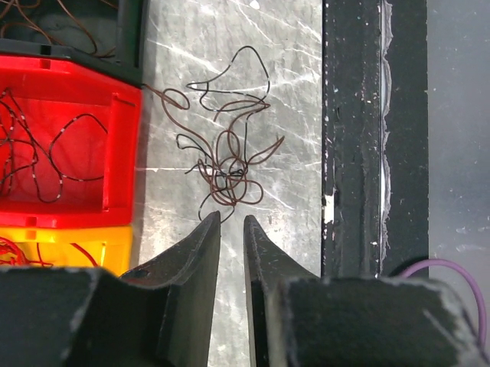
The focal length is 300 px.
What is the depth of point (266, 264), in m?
0.085
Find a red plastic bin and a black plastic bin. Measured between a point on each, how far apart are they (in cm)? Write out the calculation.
Red plastic bin: at (51, 91), depth ≈ 25.1 cm
Black plastic bin: at (118, 30), depth ≈ 25.0 cm
Gap across the image ≈ 7.7 cm
Depth gap = 25.1 − 25.0 = 0.1 cm
Distance = √(gap across the image² + depth gap²) = √(7.7² + 0.1²) = 7.7 cm
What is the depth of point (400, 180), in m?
0.320
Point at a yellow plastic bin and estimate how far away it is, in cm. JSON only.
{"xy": [108, 245], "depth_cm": 24.6}
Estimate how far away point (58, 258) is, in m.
0.281
